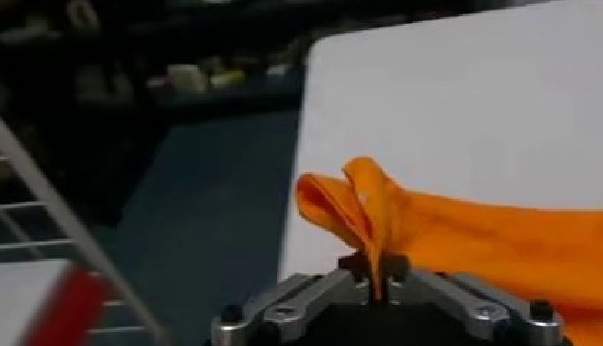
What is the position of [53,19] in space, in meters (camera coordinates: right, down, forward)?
(-1.028, -0.643, 2.023)

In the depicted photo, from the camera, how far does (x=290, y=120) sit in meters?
1.957

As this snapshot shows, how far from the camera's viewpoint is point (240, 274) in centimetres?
143.2

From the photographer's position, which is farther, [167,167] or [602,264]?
[167,167]

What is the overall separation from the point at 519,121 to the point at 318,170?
191 millimetres

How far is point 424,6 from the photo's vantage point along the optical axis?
184.8 centimetres

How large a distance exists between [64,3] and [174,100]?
58.1 cm

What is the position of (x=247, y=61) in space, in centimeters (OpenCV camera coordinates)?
(-22.8, -47.7, 202.0)

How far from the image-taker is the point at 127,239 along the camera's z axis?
1667 millimetres

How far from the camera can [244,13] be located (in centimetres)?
170.3

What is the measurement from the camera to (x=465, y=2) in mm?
1798

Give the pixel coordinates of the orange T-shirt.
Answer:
(559,268)

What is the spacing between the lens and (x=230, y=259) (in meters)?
1.484

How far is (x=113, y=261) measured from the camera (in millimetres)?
1613

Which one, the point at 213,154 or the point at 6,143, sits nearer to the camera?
the point at 6,143

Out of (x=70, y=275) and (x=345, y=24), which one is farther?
(x=345, y=24)

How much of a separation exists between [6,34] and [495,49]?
7.067 ft

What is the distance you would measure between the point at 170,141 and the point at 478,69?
1.728 metres
